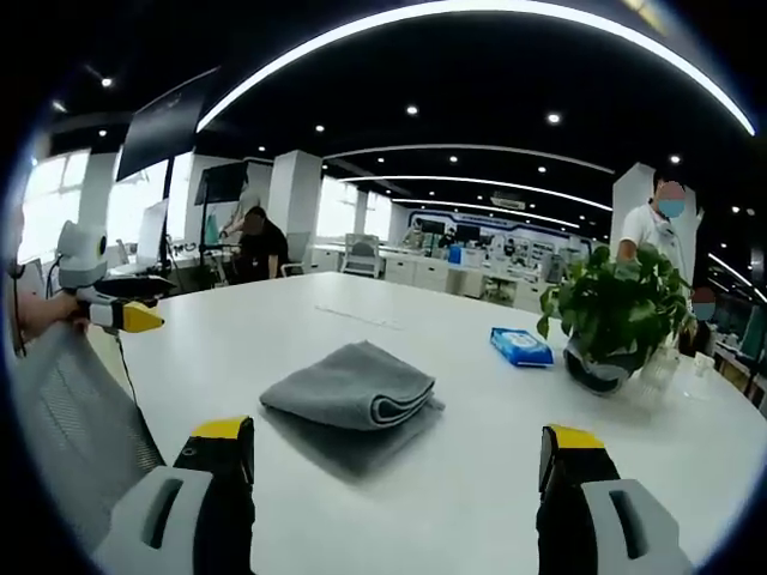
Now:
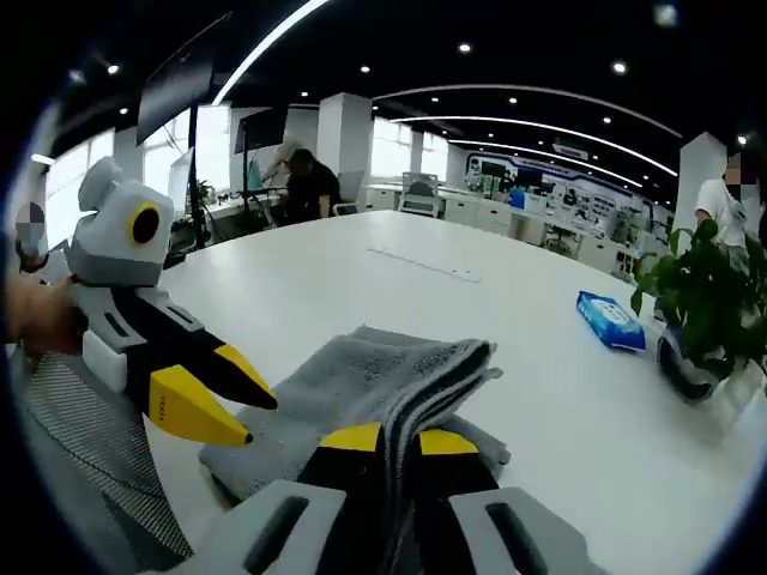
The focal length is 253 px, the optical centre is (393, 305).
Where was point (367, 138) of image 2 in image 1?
[315, 198]
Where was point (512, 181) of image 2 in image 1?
[452, 237]
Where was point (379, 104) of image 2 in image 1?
[329, 164]
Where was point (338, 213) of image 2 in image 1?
[285, 274]
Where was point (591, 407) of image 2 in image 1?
[493, 407]
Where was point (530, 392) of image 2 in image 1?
[439, 398]
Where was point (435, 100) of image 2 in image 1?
[381, 160]
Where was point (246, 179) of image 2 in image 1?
[203, 232]
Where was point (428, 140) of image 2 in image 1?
[372, 200]
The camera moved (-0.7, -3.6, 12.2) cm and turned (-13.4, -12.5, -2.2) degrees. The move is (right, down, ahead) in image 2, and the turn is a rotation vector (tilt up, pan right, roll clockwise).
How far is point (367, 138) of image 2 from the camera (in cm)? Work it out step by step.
Same point in image 1: (315, 198)
Lens distortion: too large to triangulate
Depth by eye ≈ 373.0 cm
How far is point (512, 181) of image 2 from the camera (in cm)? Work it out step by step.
Same point in image 1: (452, 237)
Lens distortion: too large to triangulate
Depth by eye ≈ 495.0 cm
